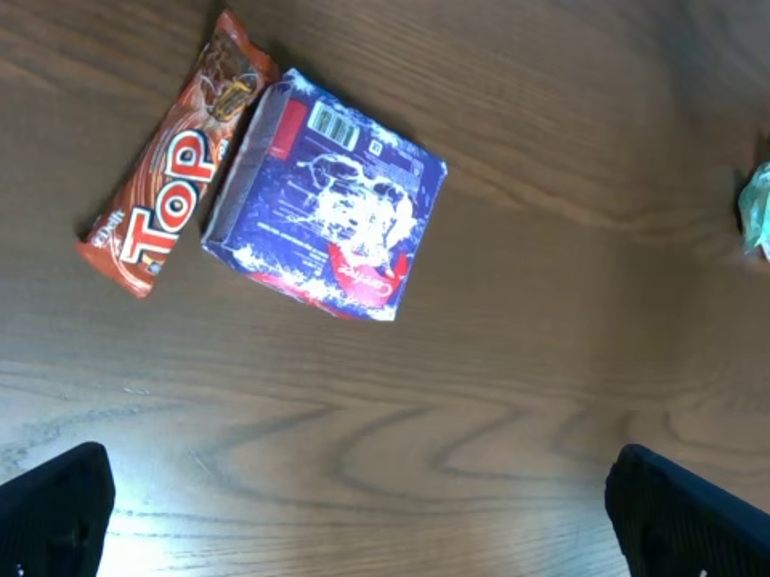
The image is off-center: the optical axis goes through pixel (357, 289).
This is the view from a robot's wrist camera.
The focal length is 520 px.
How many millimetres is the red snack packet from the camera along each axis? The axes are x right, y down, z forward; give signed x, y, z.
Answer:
(-134, -27, 301)
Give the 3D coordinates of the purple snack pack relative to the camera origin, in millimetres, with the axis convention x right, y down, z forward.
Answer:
(-19, -55, 317)
